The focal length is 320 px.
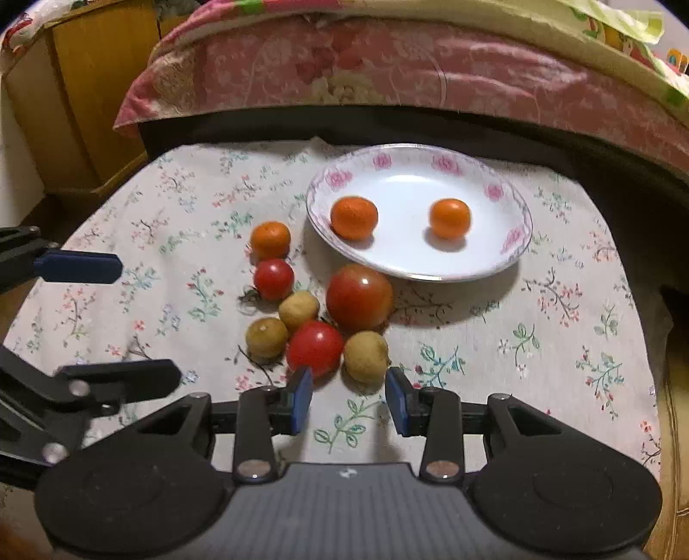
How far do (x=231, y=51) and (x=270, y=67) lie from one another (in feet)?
0.235

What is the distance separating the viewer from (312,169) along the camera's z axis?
32.5 centimetres

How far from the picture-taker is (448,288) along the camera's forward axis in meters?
0.232

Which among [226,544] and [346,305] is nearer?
[226,544]

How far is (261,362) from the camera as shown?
202 millimetres

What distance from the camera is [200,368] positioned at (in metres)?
0.200

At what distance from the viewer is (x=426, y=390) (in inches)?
4.18

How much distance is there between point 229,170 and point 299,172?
97 millimetres

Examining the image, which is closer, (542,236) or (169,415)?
(169,415)

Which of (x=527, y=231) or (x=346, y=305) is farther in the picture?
(x=527, y=231)

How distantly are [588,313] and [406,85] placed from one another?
294 millimetres

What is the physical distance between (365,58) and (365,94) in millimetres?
45

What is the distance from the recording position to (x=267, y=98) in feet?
1.110

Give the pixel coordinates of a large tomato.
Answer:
(360, 295)

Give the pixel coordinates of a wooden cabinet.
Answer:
[86, 86]

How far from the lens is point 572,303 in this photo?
0.217 meters

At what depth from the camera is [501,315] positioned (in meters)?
0.215

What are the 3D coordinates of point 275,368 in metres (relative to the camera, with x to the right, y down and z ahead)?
(-0.049, 0.043, 0.200)

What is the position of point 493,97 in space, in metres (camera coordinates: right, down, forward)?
(0.154, -0.223, 0.275)
